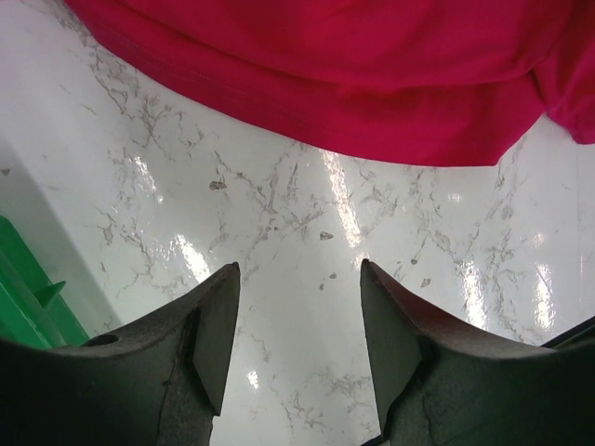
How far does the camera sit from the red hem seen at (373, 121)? about 0.24 m
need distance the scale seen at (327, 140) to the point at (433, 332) no scale in view
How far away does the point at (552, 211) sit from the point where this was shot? about 0.33 m
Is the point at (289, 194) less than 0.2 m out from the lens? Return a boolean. false
